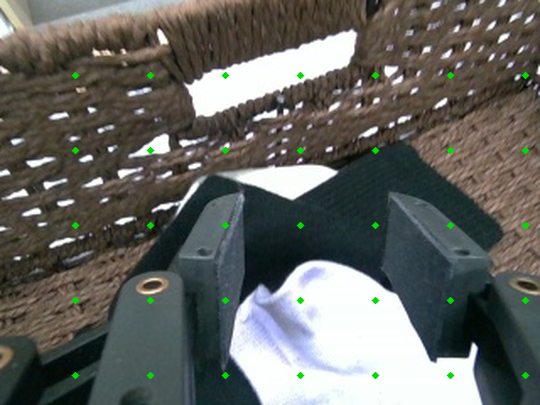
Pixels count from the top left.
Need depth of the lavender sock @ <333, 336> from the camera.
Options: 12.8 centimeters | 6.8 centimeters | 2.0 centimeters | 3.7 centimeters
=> 12.8 centimeters
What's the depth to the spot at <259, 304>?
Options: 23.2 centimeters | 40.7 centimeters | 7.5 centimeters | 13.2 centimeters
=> 13.2 centimeters
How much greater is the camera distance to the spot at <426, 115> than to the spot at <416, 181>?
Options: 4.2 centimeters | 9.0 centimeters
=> 4.2 centimeters
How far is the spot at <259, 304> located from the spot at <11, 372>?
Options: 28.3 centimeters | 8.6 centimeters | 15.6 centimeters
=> 8.6 centimeters
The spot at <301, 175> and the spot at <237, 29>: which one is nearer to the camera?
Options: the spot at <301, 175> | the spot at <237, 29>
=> the spot at <237, 29>
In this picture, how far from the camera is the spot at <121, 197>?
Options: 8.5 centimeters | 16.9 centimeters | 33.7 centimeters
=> 16.9 centimeters
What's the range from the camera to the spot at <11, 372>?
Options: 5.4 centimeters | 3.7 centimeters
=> 5.4 centimeters
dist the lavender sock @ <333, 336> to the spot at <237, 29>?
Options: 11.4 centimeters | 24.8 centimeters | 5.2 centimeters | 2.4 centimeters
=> 11.4 centimeters
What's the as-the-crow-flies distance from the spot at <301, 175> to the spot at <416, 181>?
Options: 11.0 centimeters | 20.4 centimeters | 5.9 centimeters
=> 5.9 centimeters
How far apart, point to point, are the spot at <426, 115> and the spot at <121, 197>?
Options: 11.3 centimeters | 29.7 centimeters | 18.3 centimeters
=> 18.3 centimeters
